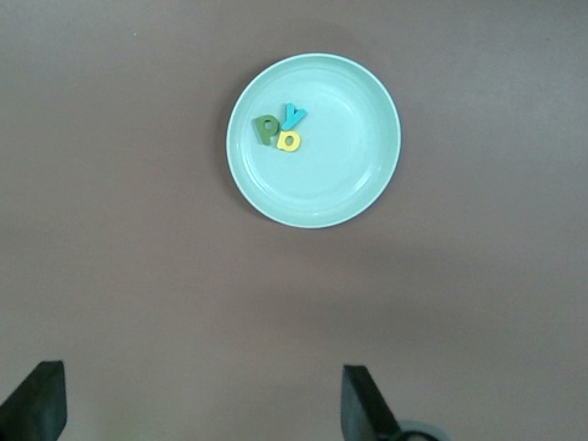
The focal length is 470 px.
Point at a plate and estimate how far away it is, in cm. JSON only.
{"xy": [321, 184], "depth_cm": 56.6}
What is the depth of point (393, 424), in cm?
11.6
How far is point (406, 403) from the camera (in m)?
0.644
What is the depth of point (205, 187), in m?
0.568
